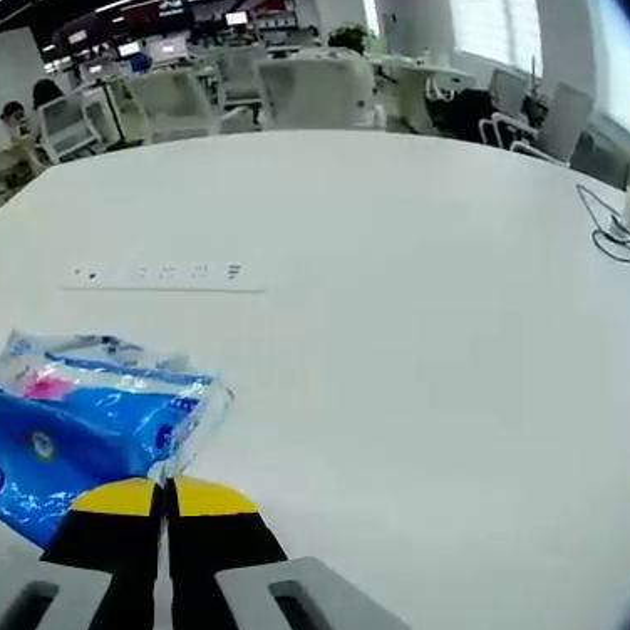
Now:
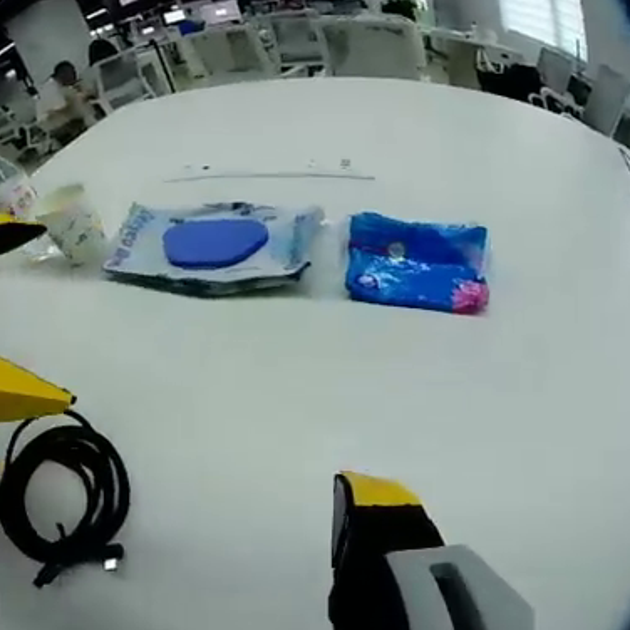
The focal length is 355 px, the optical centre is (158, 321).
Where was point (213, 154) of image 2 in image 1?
[109, 251]
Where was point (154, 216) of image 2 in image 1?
[30, 346]
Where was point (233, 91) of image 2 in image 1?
[153, 155]
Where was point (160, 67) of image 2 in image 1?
[106, 106]
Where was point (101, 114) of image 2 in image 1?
[44, 158]
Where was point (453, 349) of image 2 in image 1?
[293, 531]
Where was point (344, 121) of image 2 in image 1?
[253, 202]
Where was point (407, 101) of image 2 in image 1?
[335, 163]
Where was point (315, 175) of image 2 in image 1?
[199, 289]
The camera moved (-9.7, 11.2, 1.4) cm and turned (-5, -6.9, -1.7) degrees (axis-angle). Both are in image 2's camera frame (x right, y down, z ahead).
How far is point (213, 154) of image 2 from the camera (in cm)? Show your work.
Same point in image 1: (109, 251)
Lens distortion: too large to triangulate
Depth by eye ≈ 50.5 cm
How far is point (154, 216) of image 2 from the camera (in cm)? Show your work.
Same point in image 1: (30, 346)
Lens distortion: too large to triangulate
Depth by eye ≈ 39.9 cm
